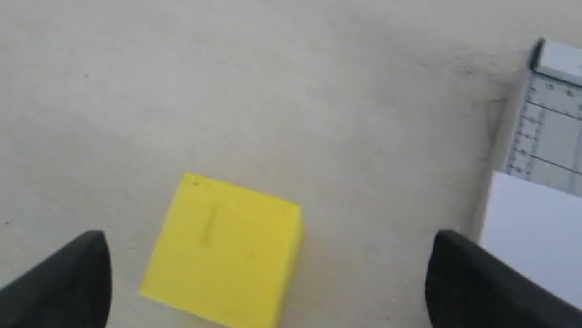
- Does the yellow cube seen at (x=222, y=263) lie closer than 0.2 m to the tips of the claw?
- Yes
